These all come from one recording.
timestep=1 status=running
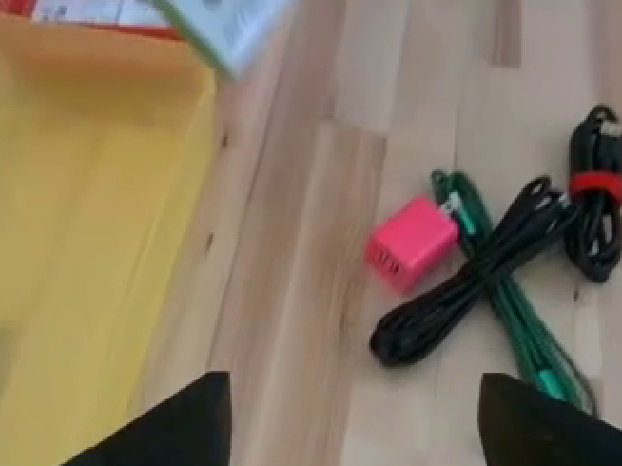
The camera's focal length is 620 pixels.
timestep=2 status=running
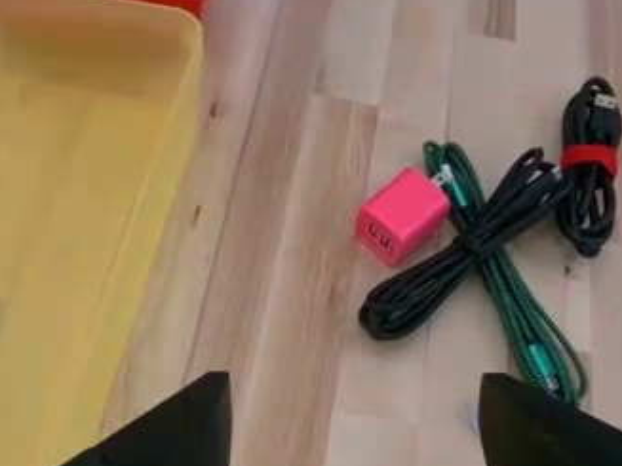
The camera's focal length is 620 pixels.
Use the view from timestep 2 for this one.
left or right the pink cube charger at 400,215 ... right
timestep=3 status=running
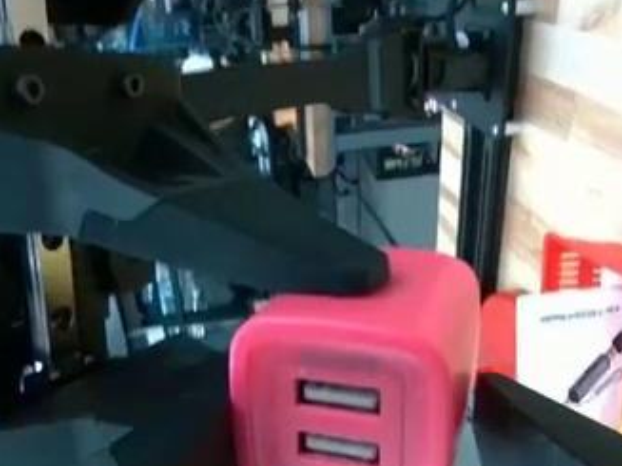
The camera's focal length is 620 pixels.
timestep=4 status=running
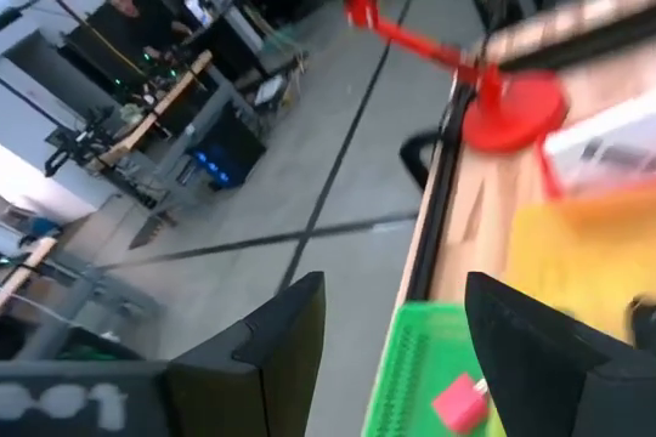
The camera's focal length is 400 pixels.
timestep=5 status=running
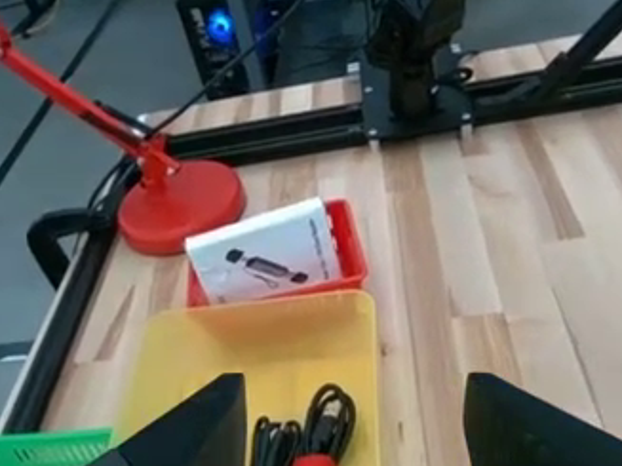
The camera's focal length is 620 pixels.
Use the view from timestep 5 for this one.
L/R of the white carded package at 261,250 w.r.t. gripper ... left
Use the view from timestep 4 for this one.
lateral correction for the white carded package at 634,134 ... right
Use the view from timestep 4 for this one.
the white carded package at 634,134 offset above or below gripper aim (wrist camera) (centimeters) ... 1.1 up
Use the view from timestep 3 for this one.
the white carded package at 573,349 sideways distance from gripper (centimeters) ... 16.5 to the right
